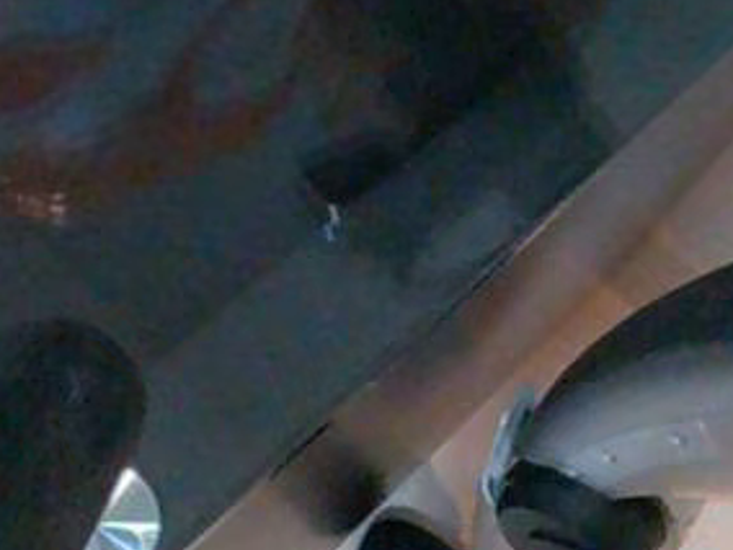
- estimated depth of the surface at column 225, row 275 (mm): 244
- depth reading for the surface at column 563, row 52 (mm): 289
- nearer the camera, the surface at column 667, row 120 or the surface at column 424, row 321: surface at column 424, row 321
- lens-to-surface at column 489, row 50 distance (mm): 285
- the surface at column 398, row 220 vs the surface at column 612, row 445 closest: surface at column 398, row 220
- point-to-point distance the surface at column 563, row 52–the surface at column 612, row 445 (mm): 213
